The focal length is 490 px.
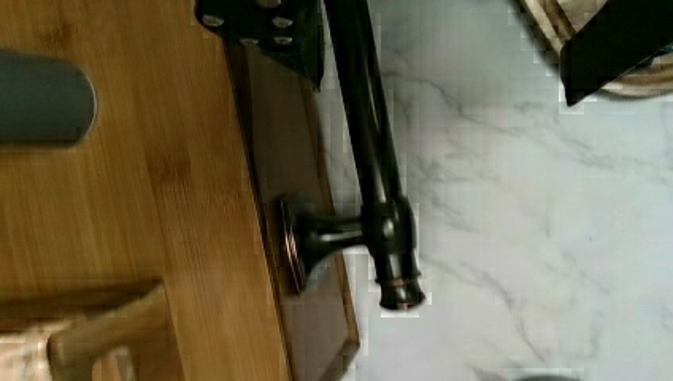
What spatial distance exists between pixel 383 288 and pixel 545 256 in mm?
121

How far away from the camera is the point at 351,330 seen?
12.90 inches

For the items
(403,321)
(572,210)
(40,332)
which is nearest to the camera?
(40,332)

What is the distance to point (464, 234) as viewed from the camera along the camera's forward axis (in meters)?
0.32

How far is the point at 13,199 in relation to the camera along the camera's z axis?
24.9 cm

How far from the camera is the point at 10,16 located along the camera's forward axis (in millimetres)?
241

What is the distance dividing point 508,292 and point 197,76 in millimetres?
229

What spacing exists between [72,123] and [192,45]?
6.6 centimetres

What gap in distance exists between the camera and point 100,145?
0.23 m

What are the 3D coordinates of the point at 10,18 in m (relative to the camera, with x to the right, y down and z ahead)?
(-0.165, -0.083, 0.241)

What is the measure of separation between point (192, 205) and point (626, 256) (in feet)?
0.83

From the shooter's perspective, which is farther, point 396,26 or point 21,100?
point 396,26

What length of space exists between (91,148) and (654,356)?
1.114 ft

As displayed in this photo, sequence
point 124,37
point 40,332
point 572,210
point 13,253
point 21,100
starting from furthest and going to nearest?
point 572,210 → point 13,253 → point 124,37 → point 21,100 → point 40,332

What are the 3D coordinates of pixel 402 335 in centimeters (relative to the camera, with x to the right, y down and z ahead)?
(4.0, 10.3, 33.5)

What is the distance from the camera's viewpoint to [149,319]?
0.22 metres

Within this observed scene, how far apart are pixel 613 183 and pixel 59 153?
1.007 feet

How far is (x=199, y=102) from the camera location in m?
0.22

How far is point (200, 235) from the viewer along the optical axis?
22.4 cm

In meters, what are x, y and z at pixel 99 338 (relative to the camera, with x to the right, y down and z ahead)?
(-0.094, 0.059, 0.188)

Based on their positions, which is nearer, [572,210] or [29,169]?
[29,169]

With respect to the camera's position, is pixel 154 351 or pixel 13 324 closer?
pixel 13 324

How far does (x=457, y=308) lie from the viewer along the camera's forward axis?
1.064 ft
